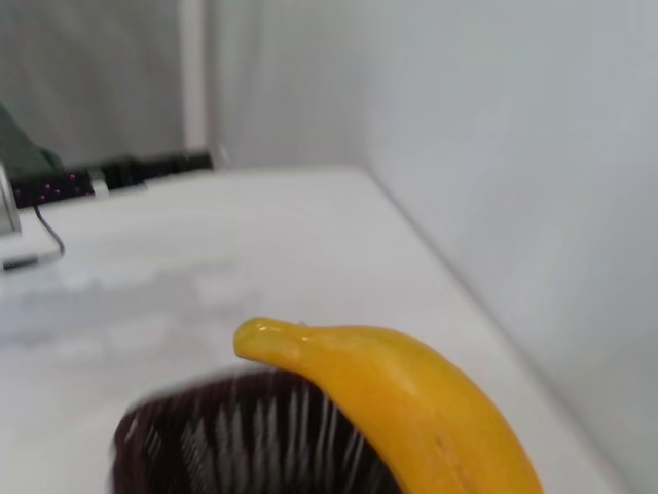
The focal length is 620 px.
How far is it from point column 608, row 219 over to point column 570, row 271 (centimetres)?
5.1 cm
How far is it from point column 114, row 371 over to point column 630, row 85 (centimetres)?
36.8 cm
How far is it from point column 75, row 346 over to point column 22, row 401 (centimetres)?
5.5 cm
